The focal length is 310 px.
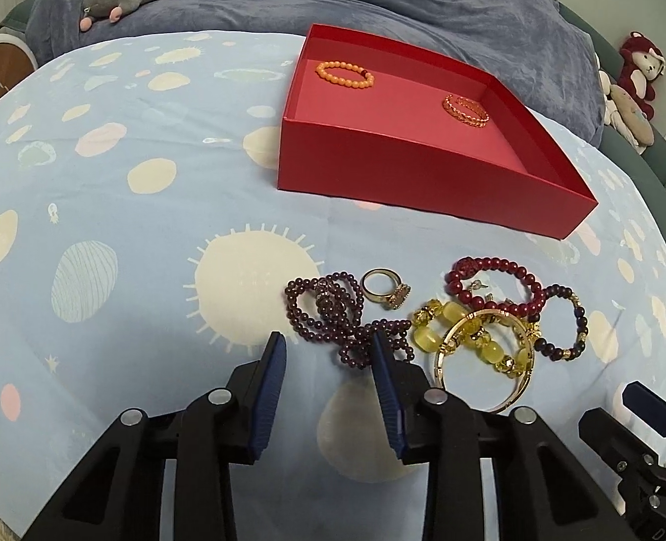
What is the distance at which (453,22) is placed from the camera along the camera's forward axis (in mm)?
825

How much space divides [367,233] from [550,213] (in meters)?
0.146

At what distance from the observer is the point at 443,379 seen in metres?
0.129

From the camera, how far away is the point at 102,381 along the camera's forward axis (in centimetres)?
9.8

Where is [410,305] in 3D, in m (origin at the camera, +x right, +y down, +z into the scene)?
(0.039, 0.018, 0.150)

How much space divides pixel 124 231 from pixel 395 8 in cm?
123.0

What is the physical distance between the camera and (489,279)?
6.74 inches

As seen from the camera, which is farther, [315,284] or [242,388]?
[315,284]

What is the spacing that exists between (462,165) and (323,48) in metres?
0.251

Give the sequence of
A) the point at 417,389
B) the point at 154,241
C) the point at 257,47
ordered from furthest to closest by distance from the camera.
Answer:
the point at 257,47, the point at 154,241, the point at 417,389

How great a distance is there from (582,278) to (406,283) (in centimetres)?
17.5

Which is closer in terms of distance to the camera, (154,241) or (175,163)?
(154,241)

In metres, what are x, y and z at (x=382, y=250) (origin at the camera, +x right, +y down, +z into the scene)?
(0.027, -0.011, 0.165)

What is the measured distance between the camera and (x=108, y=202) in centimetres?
14.5

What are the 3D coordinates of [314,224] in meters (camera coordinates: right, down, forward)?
(-0.010, -0.025, 0.165)

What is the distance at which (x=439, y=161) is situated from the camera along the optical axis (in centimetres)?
15.2

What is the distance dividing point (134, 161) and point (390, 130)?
0.663ft

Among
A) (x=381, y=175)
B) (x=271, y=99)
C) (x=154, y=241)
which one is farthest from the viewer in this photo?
(x=271, y=99)

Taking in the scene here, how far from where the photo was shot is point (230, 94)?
0.747 ft

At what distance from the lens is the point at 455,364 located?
0.138m

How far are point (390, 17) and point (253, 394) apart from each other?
3.530 feet

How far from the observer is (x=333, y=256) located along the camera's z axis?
15.7cm

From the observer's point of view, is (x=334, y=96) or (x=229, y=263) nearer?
(x=229, y=263)
